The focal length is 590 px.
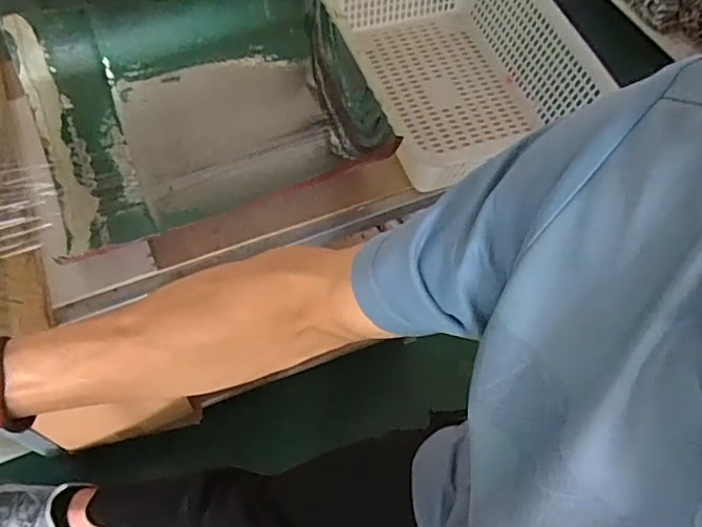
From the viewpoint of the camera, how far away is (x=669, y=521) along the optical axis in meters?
0.232

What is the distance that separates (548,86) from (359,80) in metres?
0.270

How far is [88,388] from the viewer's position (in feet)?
1.259

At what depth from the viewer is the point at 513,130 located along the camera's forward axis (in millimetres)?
812

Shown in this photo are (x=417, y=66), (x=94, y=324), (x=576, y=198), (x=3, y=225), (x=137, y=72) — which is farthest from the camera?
(x=417, y=66)

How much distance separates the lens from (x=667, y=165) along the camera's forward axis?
221 mm

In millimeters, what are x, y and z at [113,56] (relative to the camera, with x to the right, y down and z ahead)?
(-294, -255, 713)

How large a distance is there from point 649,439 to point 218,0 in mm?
682

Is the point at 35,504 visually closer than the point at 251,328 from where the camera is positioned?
No

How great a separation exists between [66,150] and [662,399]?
696 millimetres

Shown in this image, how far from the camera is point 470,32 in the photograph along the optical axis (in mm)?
886

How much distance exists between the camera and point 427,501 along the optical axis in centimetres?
53.7

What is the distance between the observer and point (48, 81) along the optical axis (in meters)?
0.694

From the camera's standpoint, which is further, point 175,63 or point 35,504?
point 35,504

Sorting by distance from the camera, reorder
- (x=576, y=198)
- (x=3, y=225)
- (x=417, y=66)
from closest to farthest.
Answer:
1. (x=576, y=198)
2. (x=3, y=225)
3. (x=417, y=66)

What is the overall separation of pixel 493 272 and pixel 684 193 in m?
0.096

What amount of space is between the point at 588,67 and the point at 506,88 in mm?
124

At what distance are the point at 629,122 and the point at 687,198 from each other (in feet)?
0.131

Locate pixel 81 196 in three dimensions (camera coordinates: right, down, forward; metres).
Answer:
(-0.328, -0.081, 0.696)

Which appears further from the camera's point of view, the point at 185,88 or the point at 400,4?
the point at 400,4

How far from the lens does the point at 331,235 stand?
744mm

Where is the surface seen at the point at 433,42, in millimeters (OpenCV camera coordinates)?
(120, -326, 880)

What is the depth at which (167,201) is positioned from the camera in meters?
0.700
